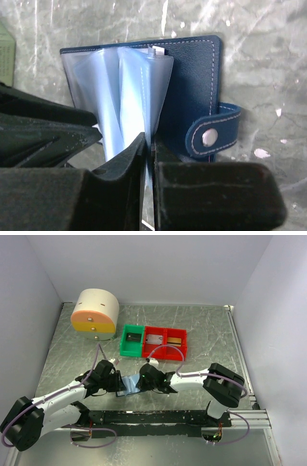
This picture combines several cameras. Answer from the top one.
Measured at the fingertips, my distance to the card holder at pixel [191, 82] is 0.052 metres.
